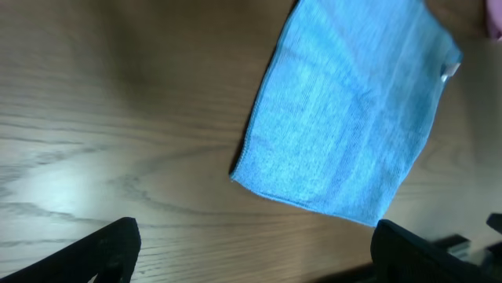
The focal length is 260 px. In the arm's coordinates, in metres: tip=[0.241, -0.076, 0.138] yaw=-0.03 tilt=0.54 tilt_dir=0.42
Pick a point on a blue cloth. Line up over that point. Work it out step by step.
Blue cloth: at (351, 90)
Where the gripper would land: (169, 144)
Offset right in the picture ≈ 0.216 m
Offset up in the picture ≈ 0.047 m
Picture right, in the arm's axes = (cos(yaw), sin(yaw)) = (cos(-0.03), sin(-0.03)) = (1.000, -0.030)
Picture up, in the arm's axes = (-sin(yaw), cos(yaw)) = (0.030, 1.000)
Move = offset right * picture right + offset up * picture up = 0.216 * (1.000, -0.030) + 0.047 * (0.030, 1.000) = (0.217, 0.041) m
New position = tip + move = (0.241, -0.076) + (0.217, 0.041) = (0.458, -0.035) m
Distance to move = sqrt(0.217^2 + 0.041^2) = 0.221 m
Lined up before the move (within 0.02 m)? 0.221 >= 0.02, so no
